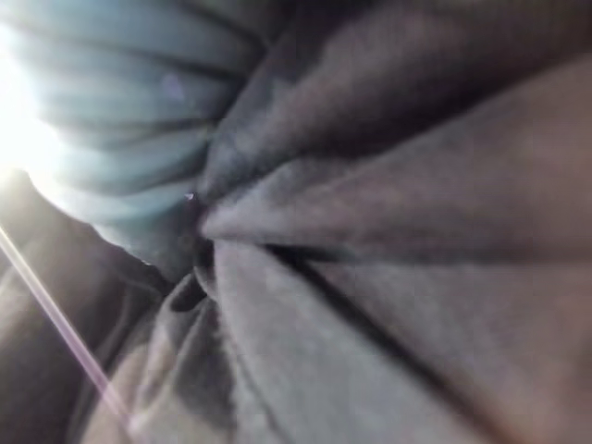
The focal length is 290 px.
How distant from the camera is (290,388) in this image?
0.092 meters

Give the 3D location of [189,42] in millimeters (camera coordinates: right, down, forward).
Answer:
(-24, -50, 76)

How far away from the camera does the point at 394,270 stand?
77mm

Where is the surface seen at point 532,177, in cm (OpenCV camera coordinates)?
(4.9, -1.1, 5.7)

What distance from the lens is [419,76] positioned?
0.066 metres

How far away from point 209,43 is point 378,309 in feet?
0.276

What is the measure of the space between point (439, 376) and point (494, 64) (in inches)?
2.65

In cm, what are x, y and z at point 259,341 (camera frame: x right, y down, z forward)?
(-0.7, 3.2, 8.9)

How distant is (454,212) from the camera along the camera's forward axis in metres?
0.065

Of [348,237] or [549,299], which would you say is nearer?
[549,299]

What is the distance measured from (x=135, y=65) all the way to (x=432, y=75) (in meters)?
0.074

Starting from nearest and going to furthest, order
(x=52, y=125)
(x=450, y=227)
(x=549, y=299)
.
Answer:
1. (x=549, y=299)
2. (x=450, y=227)
3. (x=52, y=125)

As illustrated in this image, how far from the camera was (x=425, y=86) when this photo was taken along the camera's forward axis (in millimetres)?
66

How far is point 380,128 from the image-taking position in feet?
0.250

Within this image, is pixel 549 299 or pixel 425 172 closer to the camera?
pixel 549 299

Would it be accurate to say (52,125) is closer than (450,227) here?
No

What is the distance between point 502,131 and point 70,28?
98mm

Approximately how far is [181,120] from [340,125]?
0.152 ft

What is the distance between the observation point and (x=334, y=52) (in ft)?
0.240

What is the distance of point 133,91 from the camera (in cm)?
8.3

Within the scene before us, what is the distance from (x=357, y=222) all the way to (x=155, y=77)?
0.068m

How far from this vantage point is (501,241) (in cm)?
6.2

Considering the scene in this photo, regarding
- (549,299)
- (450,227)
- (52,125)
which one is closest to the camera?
(549,299)
